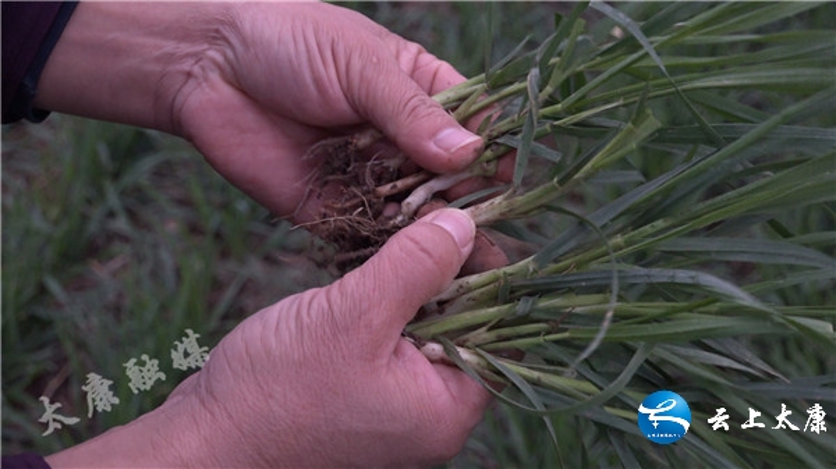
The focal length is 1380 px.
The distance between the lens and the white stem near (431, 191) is 52.4 centimeters.
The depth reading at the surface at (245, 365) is 46.1 centimeters.
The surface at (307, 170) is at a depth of 57.0 centimeters.
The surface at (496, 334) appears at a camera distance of 48.2 centimeters.
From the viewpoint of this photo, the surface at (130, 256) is 70.8 centimeters away.
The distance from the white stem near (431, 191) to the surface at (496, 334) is 7.0 centimeters.
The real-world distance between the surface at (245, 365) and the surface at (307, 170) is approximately 13.1 centimeters.
